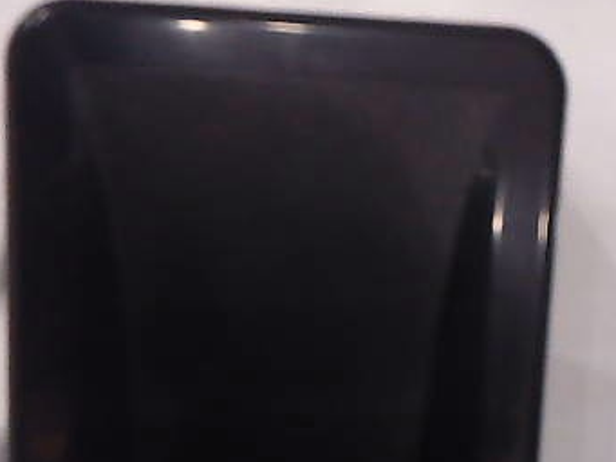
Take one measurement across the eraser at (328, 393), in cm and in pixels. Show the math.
True size ≈ 4.4 cm
Edge pixels: (9, 393), (541, 393)
Apparent size = 541 − 9 = 532 px
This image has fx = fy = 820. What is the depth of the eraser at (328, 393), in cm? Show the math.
Distance = focal length × true size / apparent size = 820 × 4.4 / 532 = 6.8 cm
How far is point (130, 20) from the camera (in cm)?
6.4
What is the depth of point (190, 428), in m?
0.069
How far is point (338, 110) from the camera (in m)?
0.067
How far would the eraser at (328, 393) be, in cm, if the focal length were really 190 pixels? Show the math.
Distance = focal length × true size / apparent size = 190 × 4.4 / 532 = 1.6 cm
